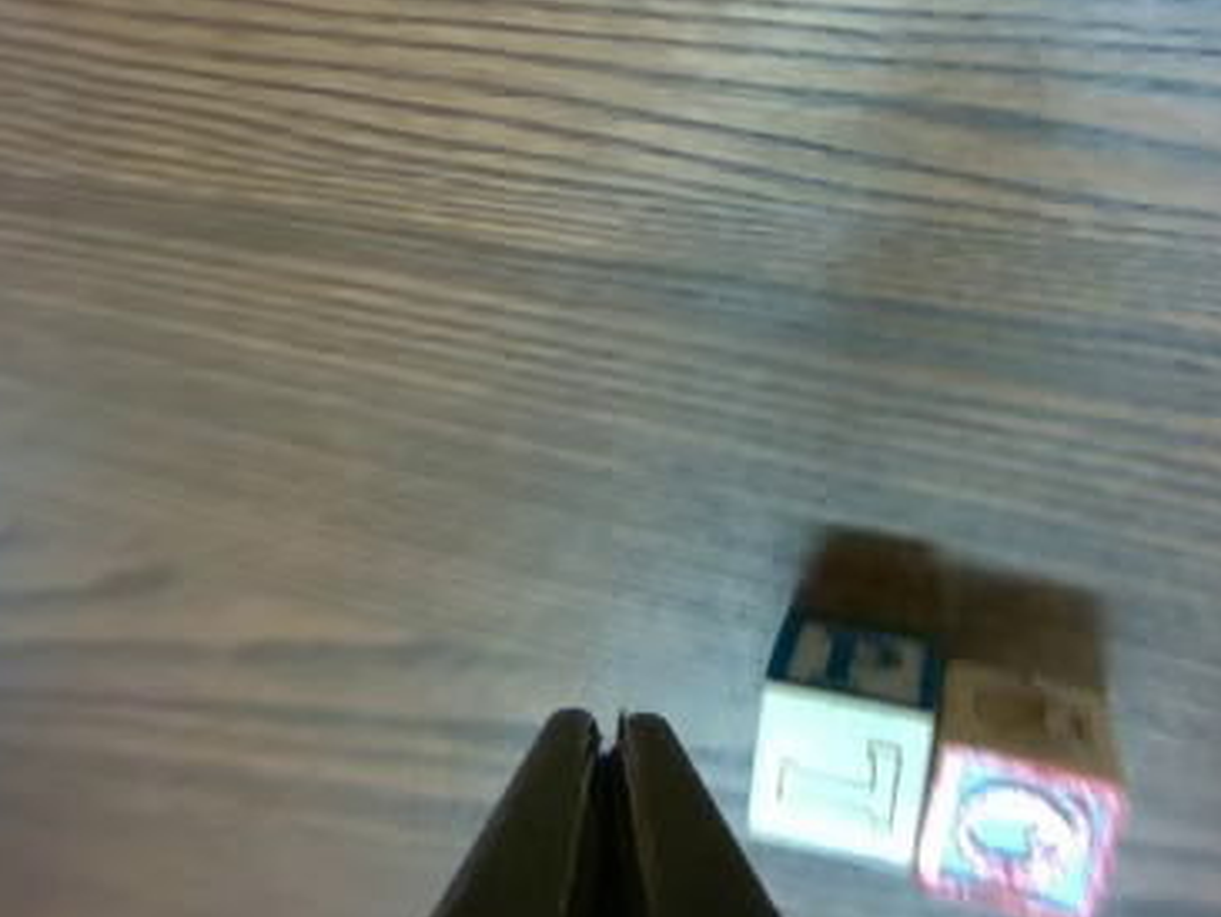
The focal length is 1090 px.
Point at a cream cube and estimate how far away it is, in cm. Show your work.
Position in the image: (854, 677)
Opposite edges: (826, 848), (862, 630)
Apparent span = √((862 − 826)² + (848 − 630)²) = 221 px
Real span ≈ 3.9 cm
Distance = focal length × real span ÷ apparent span = 1090 × 3.9 ÷ 221 = 19.2 cm
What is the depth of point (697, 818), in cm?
7.2
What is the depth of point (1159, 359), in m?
0.185
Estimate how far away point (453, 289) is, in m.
0.223
